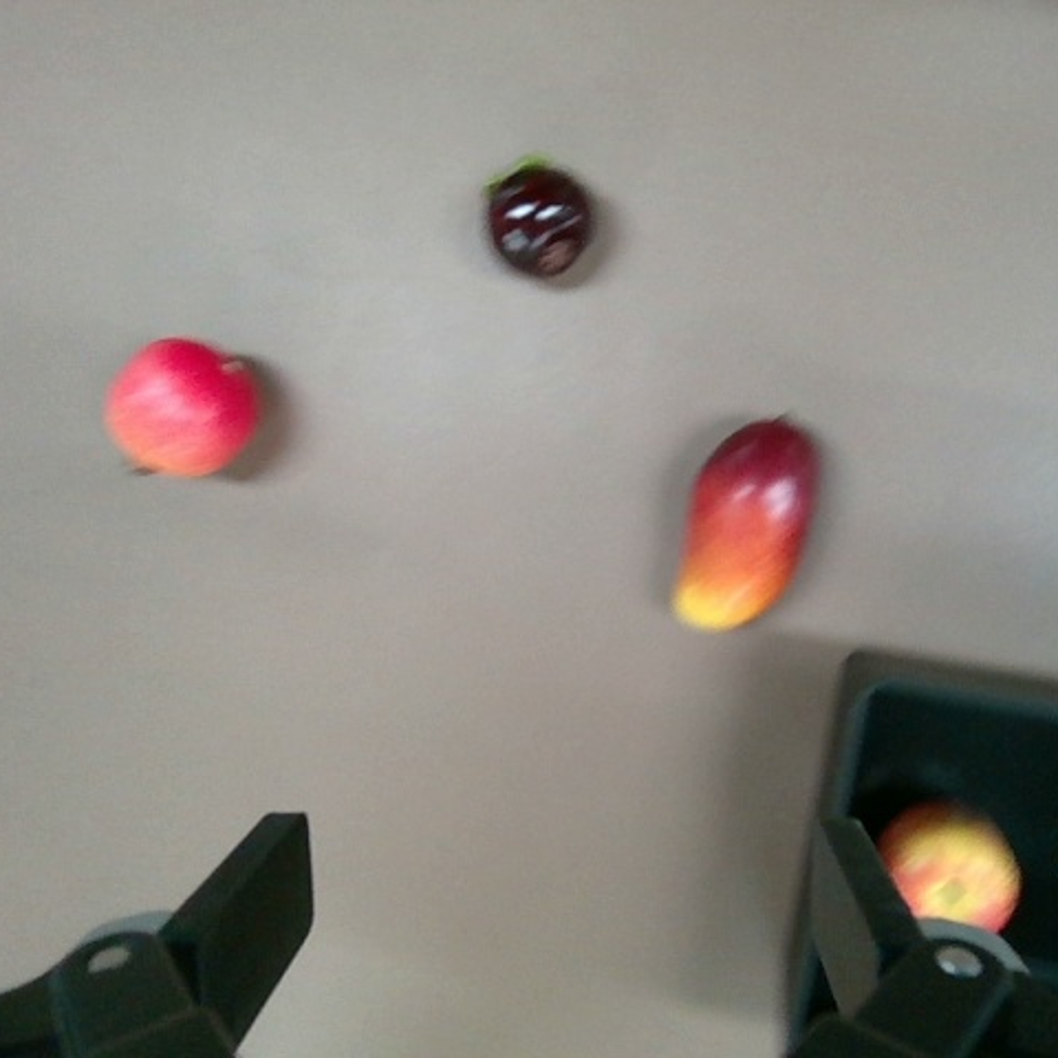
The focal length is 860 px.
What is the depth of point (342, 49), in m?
0.503
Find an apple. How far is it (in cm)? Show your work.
Pixel: (184, 402)
Endpoints: (182, 338), (182, 474)
Size in the image = 474 - 338 = 136 px
Actual size ~ 7.7 cm
Distance from the camera = focal length * actual size / size in the image = 860 * 7.7 / 136 = 48.7 cm
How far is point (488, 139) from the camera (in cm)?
49.8
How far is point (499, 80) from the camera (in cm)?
49.4
